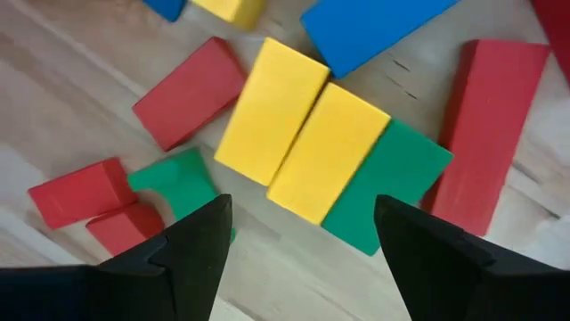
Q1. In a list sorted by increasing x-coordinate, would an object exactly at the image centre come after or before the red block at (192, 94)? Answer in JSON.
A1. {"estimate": "after"}

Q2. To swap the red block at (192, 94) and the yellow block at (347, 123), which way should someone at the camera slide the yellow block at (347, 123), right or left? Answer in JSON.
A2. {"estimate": "left"}

